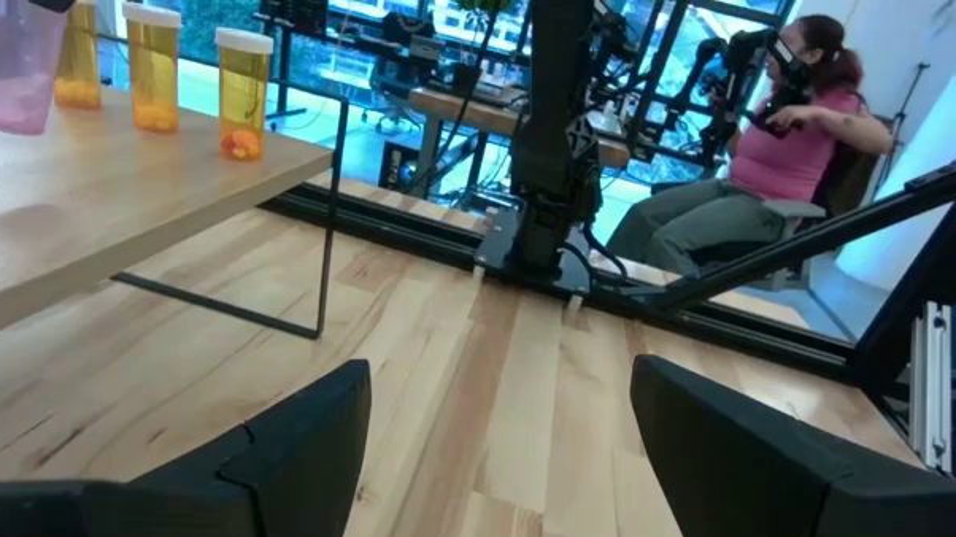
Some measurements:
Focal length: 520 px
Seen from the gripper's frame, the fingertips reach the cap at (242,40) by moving 11 cm to the left, 8 cm up and 18 cm forward.
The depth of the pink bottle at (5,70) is 18 cm.
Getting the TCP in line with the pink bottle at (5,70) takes 16 cm to the left and 7 cm up.
